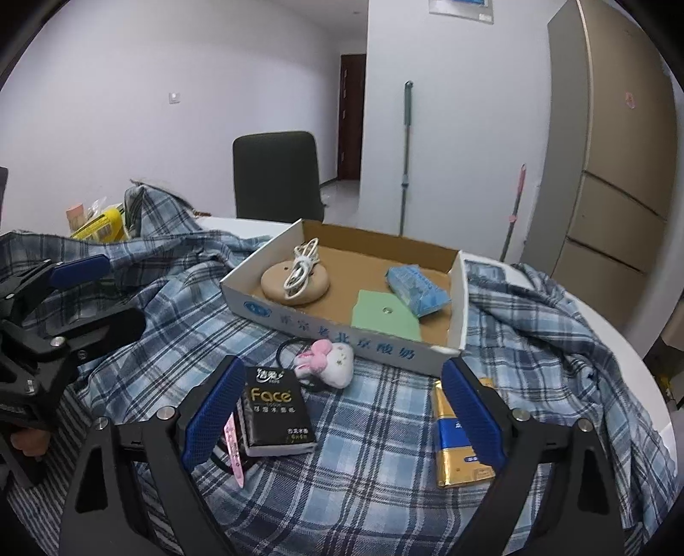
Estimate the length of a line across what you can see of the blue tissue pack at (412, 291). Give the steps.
Real size ~ 3.8 cm
Edges: (402, 301), (427, 278)
Apparent size = sqrt((427 - 402)**2 + (301 - 278)**2) = 34 px
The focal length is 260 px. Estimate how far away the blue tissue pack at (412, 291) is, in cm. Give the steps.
Distance = focal length * real size / apparent size = 260 * 3.8 / 34 = 29.1 cm
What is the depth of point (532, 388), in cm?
19.4
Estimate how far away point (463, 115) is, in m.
0.973
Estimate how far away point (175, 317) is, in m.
0.256
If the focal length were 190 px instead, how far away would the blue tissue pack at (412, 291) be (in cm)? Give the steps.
Distance = focal length * real size / apparent size = 190 * 3.8 / 34 = 21.2 cm
